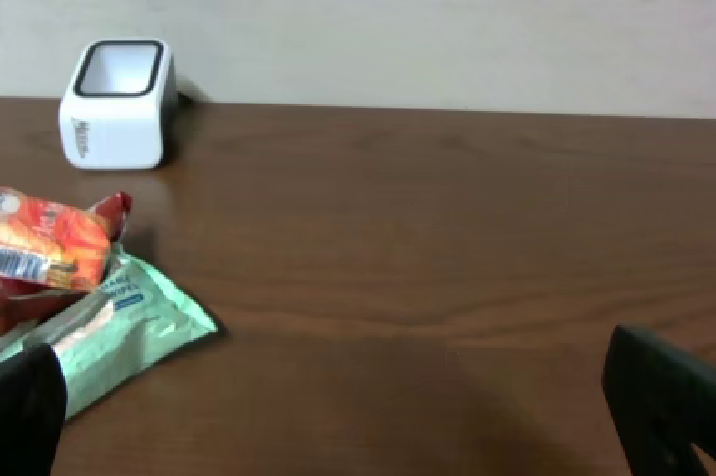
Given the fingertips' 16 centimeters straight-line range, does the green packet lie in range?
no

The green packet stays where it is. Does the barcode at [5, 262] need to be moved left or right to reach it?
right

After the gripper moves 30 centimeters in its pointing direction, are the fingertips beyond the point level with the barcode?
yes

